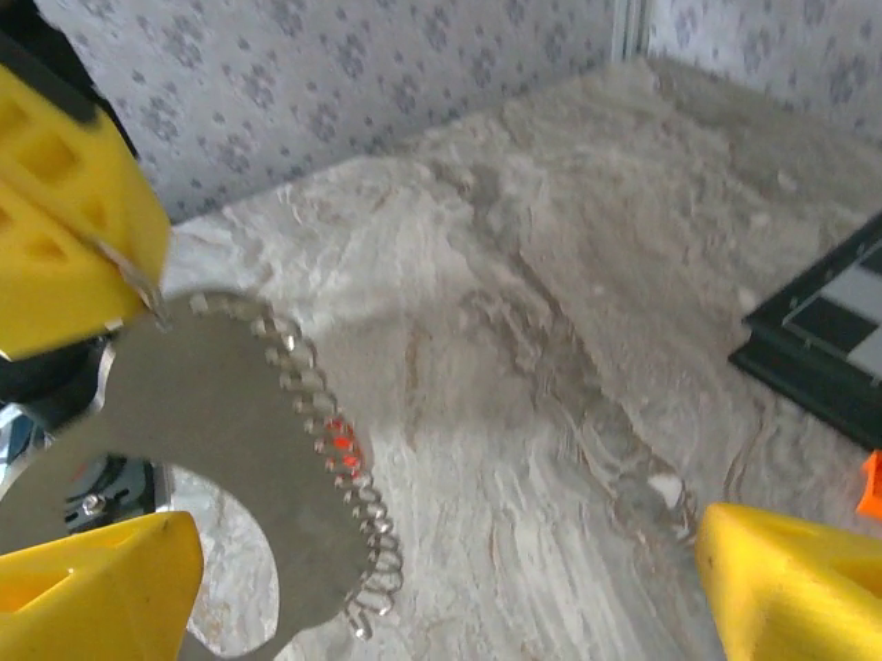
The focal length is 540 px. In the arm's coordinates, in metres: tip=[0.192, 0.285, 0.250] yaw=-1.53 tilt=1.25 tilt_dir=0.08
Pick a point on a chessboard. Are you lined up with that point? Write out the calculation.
Chessboard: pixel (813, 347)
Spot straight below the gripper: below the image
Offset right in the image ≈ 0.208 m
Offset up in the image ≈ 0.187 m
Image right, in the arm's axes = (cos(yaw), sin(yaw)) = (cos(-1.53), sin(-1.53)) = (0.041, -0.999)
Image up, in the arm's axes = (-sin(yaw), cos(yaw)) = (0.999, 0.041)
Move = offset right * image right + offset up * image up = 0.208 * (0.041, -0.999) + 0.187 * (0.999, 0.041) = (0.195, -0.200) m
Goal = tip + move = (0.192, 0.285) + (0.195, -0.200) = (0.387, 0.085) m
Distance to move = sqrt(0.195^2 + (-0.200)^2) = 0.279 m
Lined up (within 0.02 m)? 0.279 >= 0.02, so no
